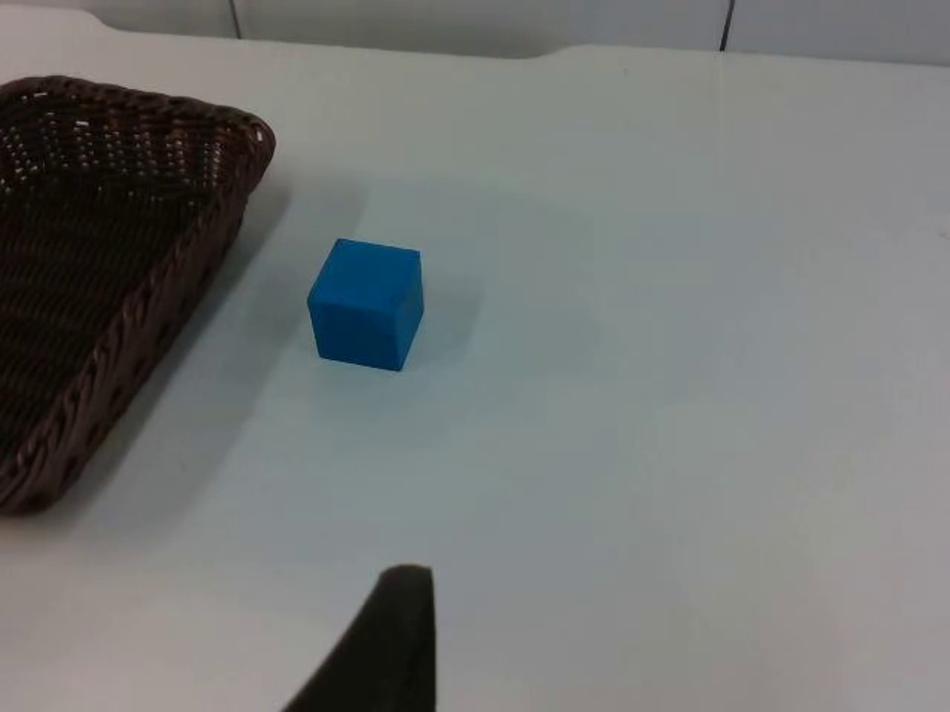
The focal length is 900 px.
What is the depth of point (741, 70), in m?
0.709
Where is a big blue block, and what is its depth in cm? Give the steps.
Position in the image: (364, 300)
Edges: (356, 362), (375, 245)
Size in pixels = √((375 − 356)² + (362 − 245)²) = 119 px
True size ≈ 6.6 cm
Depth = focal length × true size / size in pixels = 900 × 6.6 / 119 = 49.9 cm
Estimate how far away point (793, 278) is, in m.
0.555
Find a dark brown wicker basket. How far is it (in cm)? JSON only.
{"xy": [126, 186], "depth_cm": 59.6}
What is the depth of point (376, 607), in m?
0.100
